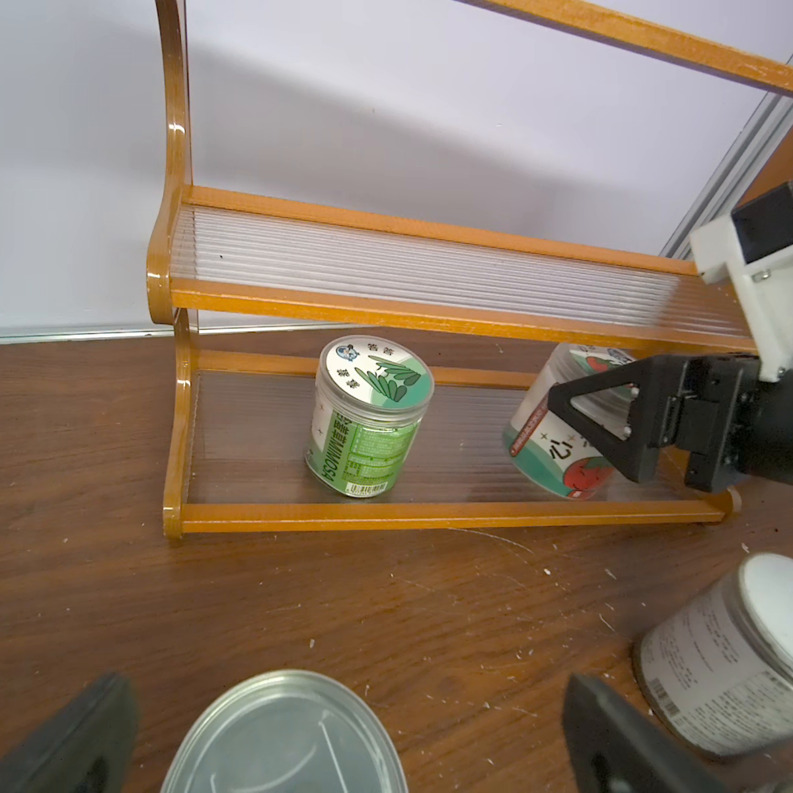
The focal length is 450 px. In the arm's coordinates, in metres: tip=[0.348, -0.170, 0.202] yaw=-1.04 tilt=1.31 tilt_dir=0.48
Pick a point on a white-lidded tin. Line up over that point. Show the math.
White-lidded tin: at (776, 659)
Going straight down, the gripper lands at: (299, 769)
Offset right in the picture ~ 0.249 m
Offset up in the picture ~ 0.060 m
Picture right, in the arm's axes = (cos(yaw), sin(yaw)) = (cos(-1.04), sin(-1.04)) = (0.506, -0.862)
Picture up, in the arm's axes = (-sin(yaw), cos(yaw)) = (0.862, 0.506)
Move = offset right * picture right + offset up * picture up = 0.249 * (0.506, -0.862) + 0.060 * (0.862, 0.506) = (0.178, -0.184) m
Target = tip + move = (0.348, -0.170) + (0.178, -0.184) = (0.526, -0.354) m
Distance to move = sqrt(0.178**2 + (-0.184)**2) = 0.256 m
Lined up already (within 0.02 m)? 0.256 >= 0.02, so no
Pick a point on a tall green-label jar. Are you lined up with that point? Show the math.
Tall green-label jar: at (375, 384)
Going straight down, the gripper lands at: (299, 769)
Offset right in the picture ~ 0.039 m
Offset up in the picture ~ 0.208 m
Picture right, in the arm's axes = (cos(yaw), sin(yaw)) = (cos(-1.04), sin(-1.04)) = (0.506, -0.862)
Picture up, in the arm's axes = (-sin(yaw), cos(yaw)) = (0.862, 0.506)
Move = offset right * picture right + offset up * picture up = 0.039 * (0.506, -0.862) + 0.208 * (0.862, 0.506) = (0.199, 0.072) m
Target = tip + move = (0.348, -0.170) + (0.199, 0.072) = (0.547, -0.098) m
Distance to move = sqrt(0.199**2 + 0.072**2) = 0.212 m
Lined up (within 0.02 m)? 0.212 >= 0.02, so no
